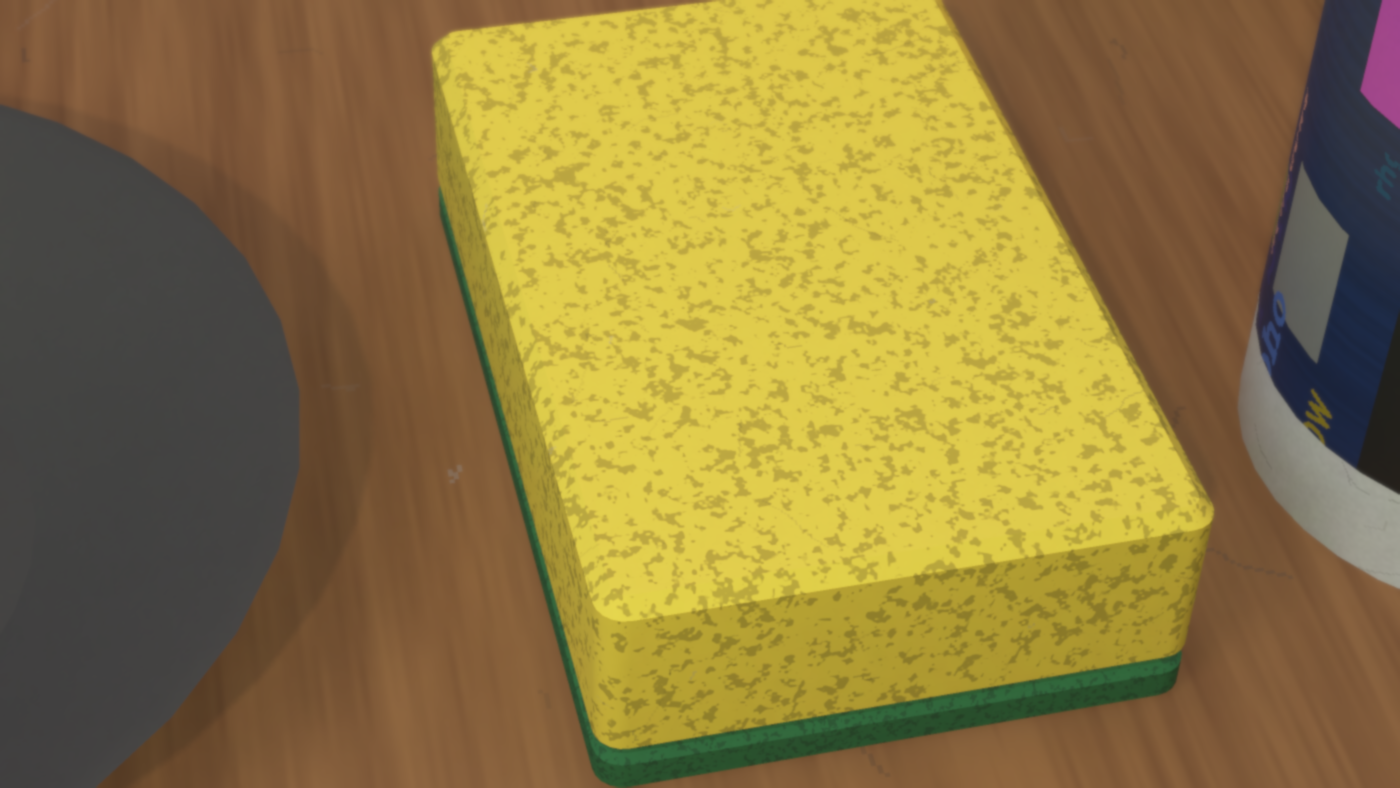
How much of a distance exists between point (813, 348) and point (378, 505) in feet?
0.206

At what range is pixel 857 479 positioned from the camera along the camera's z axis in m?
0.308

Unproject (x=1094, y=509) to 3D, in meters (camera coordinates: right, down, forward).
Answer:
(0.045, 0.013, 0.306)

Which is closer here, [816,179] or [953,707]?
[953,707]

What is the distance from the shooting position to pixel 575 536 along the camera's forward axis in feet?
0.994

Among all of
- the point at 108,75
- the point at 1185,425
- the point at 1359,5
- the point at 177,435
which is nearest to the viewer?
the point at 1359,5

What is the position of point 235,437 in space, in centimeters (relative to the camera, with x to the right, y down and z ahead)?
(-5.7, 0.5, 33.0)

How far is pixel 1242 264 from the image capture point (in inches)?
15.29

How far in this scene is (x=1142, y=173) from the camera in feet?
1.323

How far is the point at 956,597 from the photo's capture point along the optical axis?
0.305 meters

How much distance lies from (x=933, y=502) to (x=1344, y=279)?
0.060 metres

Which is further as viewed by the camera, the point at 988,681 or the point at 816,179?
the point at 816,179

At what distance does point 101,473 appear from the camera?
33.8 cm

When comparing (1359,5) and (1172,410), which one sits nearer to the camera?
(1359,5)

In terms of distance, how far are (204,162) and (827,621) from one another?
144 mm

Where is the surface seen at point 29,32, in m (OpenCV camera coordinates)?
(-0.105, -0.057, 0.421)

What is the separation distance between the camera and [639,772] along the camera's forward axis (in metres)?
0.312

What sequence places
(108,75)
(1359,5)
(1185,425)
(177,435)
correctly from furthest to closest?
(108,75)
(1185,425)
(177,435)
(1359,5)

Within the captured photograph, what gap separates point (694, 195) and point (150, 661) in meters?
0.093

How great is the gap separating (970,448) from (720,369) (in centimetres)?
3.2

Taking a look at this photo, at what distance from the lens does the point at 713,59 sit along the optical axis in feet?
1.206

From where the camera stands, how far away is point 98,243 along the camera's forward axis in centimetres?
35.9

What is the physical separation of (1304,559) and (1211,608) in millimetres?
16
